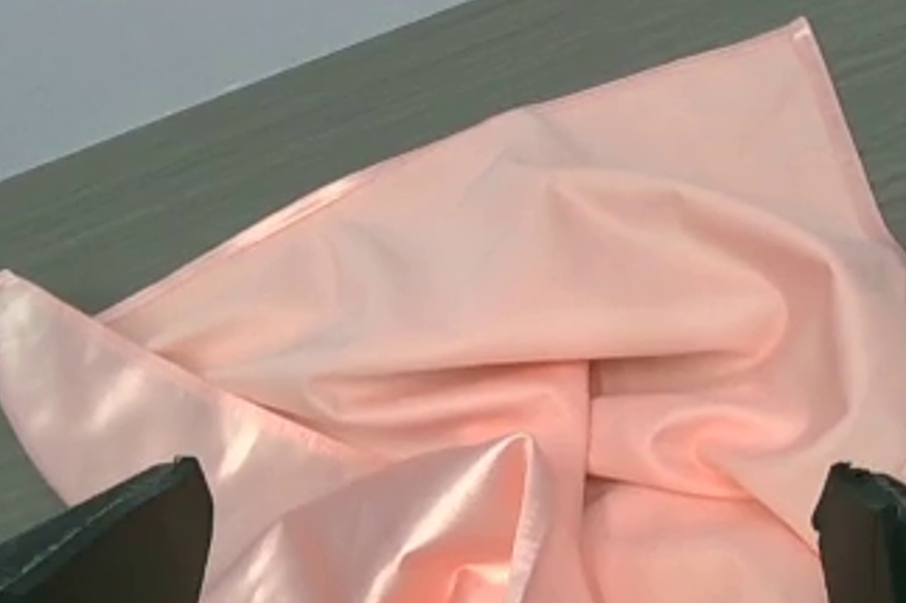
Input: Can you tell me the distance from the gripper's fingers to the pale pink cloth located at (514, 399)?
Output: about 254 mm
